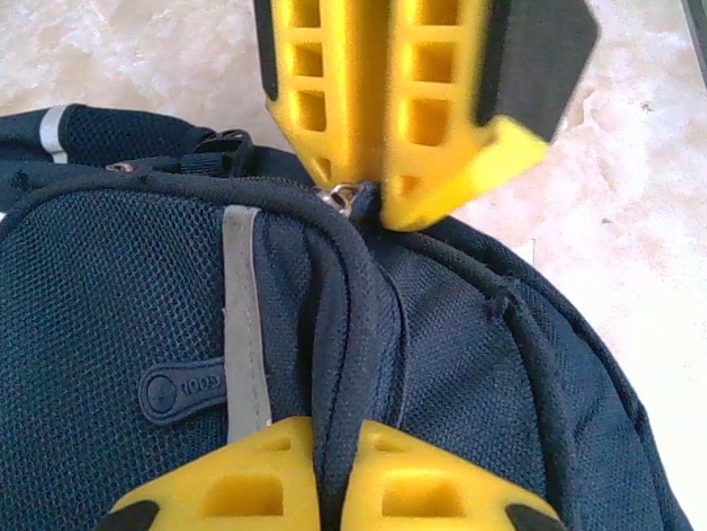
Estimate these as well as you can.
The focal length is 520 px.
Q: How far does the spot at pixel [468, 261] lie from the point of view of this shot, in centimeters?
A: 12.4 centimeters
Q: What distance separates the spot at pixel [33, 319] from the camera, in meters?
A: 0.141 meters
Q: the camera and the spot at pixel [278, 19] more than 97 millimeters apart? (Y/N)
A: Y
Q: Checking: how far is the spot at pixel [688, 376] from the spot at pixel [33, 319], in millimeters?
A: 247 millimeters
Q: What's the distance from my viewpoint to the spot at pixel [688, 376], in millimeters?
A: 222 millimeters
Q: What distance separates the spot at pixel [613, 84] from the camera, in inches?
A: 12.1 inches
